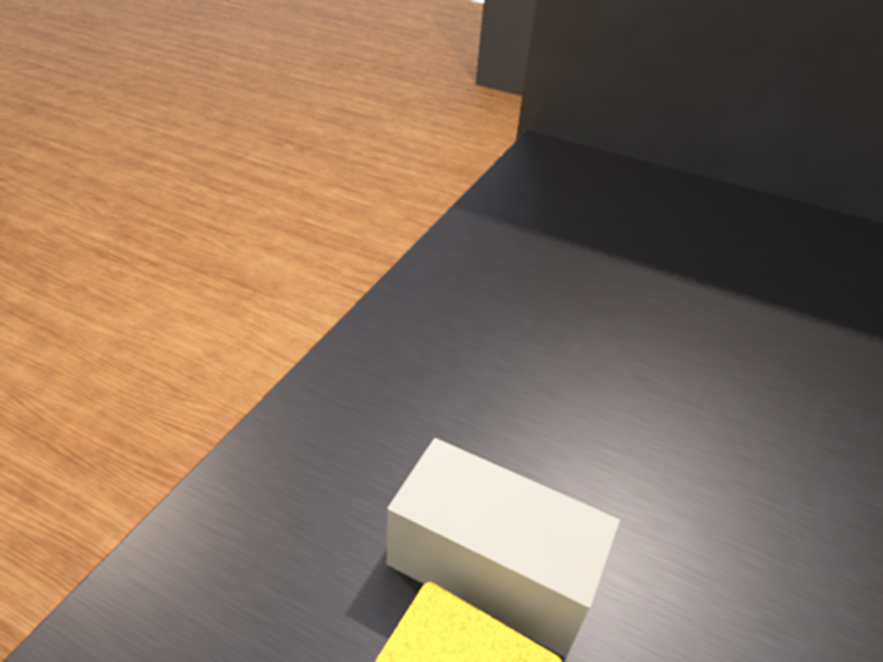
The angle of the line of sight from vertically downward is 49°.
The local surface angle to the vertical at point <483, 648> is 90°.
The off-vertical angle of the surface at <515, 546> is 90°.
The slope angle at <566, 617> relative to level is 90°.
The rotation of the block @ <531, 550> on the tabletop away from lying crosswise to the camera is 27°.
